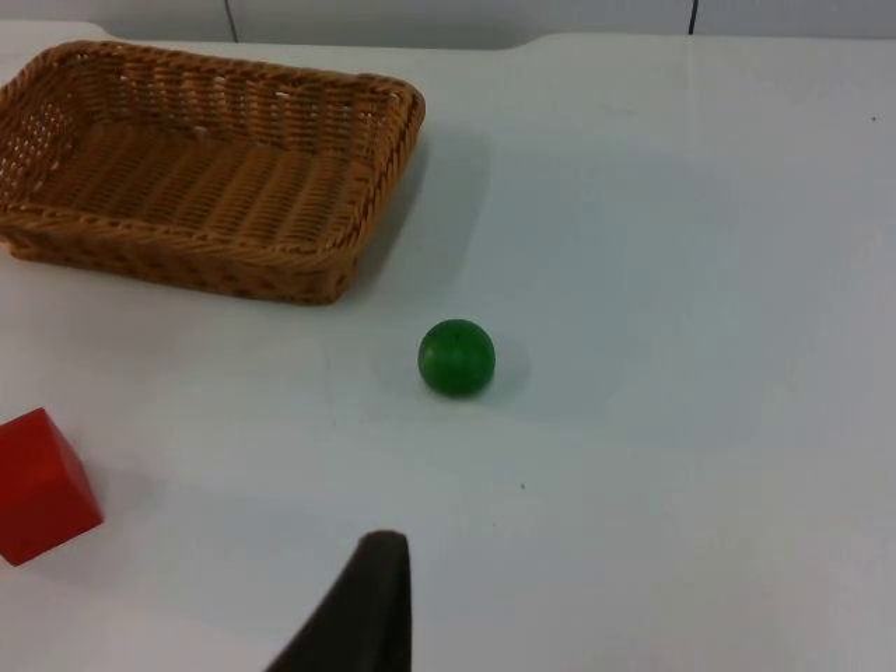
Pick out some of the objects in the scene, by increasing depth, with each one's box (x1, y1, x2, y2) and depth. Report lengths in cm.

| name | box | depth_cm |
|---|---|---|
| red cube | [0, 409, 102, 566] | 40.1 |
| green ball | [417, 319, 496, 396] | 45.5 |
| brown wicker basket | [0, 42, 424, 304] | 61.5 |

